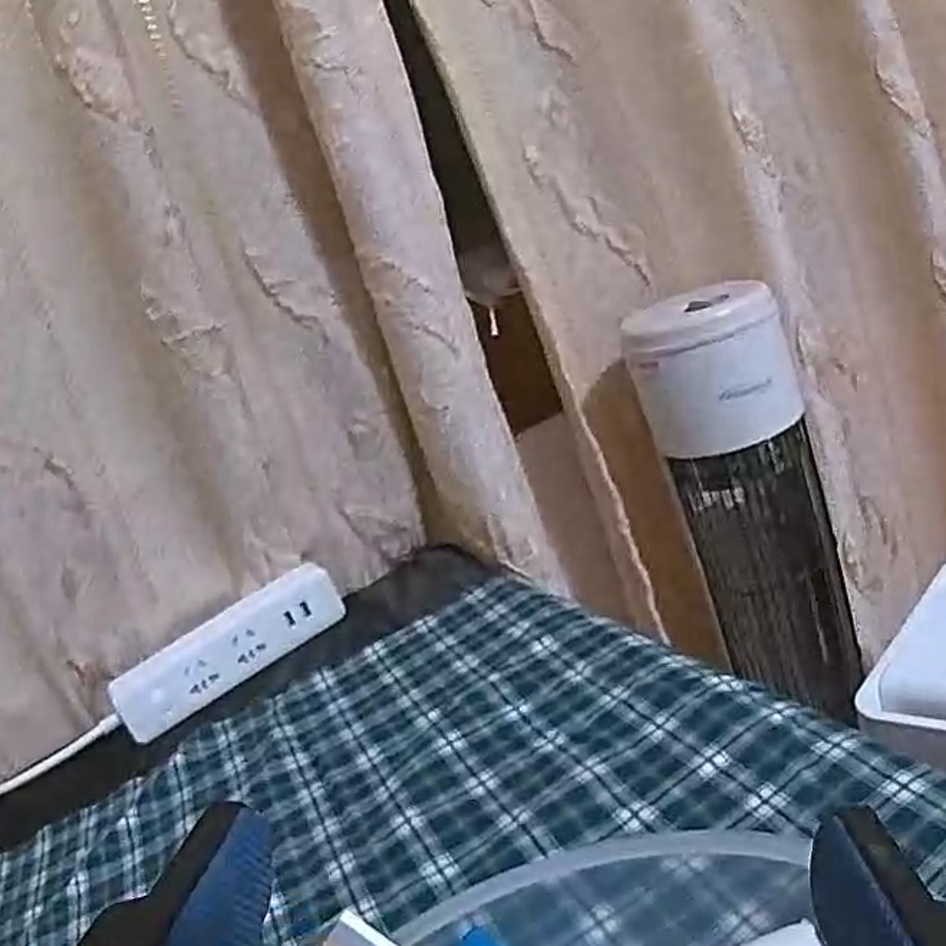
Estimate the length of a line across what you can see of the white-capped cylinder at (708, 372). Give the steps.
Physical span ~ 11.4 cm
Opposite edges: (638, 394), (789, 347)
Span in the image = sqrt((789 - 638)**2 + (394 - 347)**2) = 158 px
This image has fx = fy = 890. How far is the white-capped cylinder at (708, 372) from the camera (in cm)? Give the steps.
Depth = focal length * physical span / span in the image = 890 * 11.4 / 158 = 64.2 cm
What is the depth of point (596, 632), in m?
0.486
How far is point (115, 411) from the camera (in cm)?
56.0
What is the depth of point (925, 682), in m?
0.542
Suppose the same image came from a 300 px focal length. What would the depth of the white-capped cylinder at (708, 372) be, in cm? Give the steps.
Depth = focal length * physical span / span in the image = 300 * 11.4 / 158 = 21.6 cm
